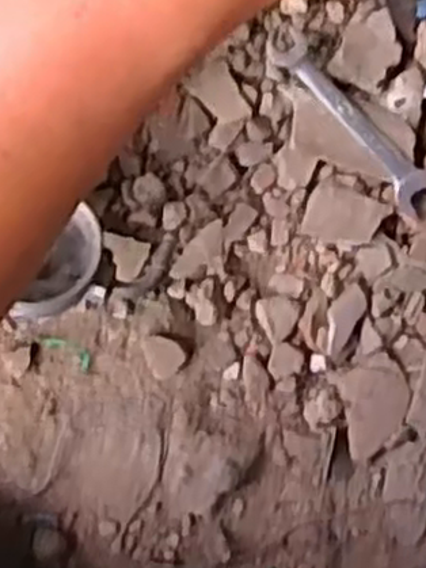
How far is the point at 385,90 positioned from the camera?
2.135ft

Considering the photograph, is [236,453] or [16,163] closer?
[16,163]

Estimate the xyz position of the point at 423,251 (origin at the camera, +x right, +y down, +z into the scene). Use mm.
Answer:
(142, -22, 664)

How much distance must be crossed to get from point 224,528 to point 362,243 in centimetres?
21.2

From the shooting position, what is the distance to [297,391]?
0.665 metres

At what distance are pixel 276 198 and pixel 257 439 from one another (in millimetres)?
162

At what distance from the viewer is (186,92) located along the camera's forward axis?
0.648 metres

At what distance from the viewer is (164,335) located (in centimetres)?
65.5

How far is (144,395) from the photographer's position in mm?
654

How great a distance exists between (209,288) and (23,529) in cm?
19.9

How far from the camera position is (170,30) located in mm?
170

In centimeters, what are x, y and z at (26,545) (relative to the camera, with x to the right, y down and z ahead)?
(-12.2, 17.2, 64.9)

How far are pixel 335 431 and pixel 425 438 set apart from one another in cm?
6.2

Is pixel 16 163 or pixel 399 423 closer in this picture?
pixel 16 163

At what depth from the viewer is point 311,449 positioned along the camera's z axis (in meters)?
0.669

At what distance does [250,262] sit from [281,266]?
22 millimetres

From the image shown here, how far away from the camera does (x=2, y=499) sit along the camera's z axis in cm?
64.4

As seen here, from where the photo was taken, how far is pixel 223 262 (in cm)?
65.3

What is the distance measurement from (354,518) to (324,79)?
29.6 centimetres

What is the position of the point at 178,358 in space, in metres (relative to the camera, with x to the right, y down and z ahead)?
(-0.022, 0.049, 0.651)

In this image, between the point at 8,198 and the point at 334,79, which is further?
the point at 334,79
